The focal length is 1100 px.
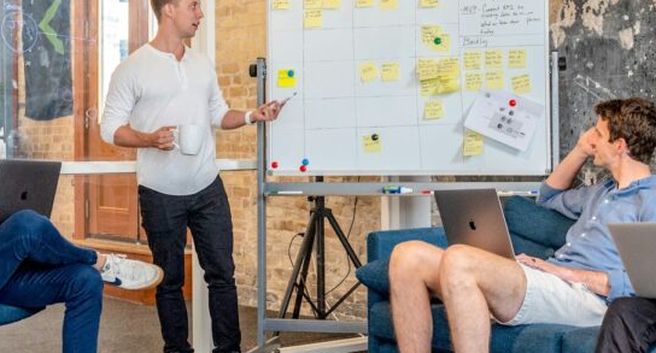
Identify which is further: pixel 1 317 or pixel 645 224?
pixel 1 317

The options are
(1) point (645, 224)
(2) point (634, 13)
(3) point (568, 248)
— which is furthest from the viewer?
(2) point (634, 13)

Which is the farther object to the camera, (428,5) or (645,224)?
(428,5)

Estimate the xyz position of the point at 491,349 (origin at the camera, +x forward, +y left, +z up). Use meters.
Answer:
(3.71, -0.55, -0.59)

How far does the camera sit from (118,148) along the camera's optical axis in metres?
4.87

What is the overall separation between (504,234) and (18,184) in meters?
1.84

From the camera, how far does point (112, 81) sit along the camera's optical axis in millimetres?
4676

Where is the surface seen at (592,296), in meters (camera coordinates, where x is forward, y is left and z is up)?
(3.66, -0.89, -0.40)

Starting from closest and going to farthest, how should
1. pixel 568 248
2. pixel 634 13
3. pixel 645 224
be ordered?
pixel 645 224 → pixel 568 248 → pixel 634 13

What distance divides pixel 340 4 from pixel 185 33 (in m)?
0.71

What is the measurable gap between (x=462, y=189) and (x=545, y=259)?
67 cm

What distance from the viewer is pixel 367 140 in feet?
16.1

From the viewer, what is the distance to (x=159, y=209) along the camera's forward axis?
461 cm

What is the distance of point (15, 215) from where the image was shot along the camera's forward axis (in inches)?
151

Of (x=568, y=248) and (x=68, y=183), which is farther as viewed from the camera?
(x=68, y=183)

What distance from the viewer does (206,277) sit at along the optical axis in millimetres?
4826

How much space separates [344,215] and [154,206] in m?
1.45

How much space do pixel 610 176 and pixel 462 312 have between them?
5.13 feet

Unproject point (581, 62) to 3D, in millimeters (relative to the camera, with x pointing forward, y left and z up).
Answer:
(4851, -1122, 507)

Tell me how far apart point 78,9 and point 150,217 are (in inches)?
38.4

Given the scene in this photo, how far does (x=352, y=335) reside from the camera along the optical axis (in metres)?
5.90

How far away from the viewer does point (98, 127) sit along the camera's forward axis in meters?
4.85

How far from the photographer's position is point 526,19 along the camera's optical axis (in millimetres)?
4741
